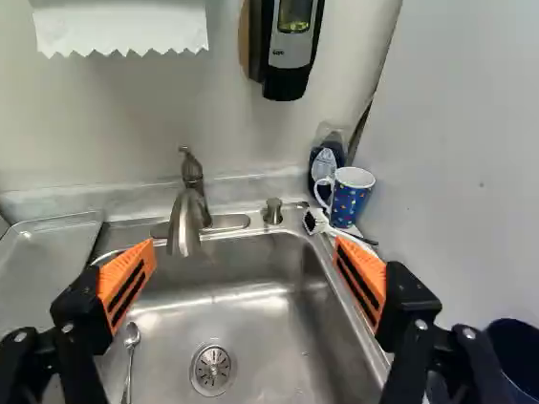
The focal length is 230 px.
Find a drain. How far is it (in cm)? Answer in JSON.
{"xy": [212, 369], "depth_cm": 54.5}
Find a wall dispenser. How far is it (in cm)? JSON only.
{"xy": [291, 30], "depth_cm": 38.6}
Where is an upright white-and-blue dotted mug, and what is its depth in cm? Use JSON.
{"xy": [350, 196], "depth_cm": 52.7}
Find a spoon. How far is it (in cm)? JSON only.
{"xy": [130, 364], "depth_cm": 54.4}
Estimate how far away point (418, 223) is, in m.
0.426
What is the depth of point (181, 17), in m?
0.280
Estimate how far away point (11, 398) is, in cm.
7.7
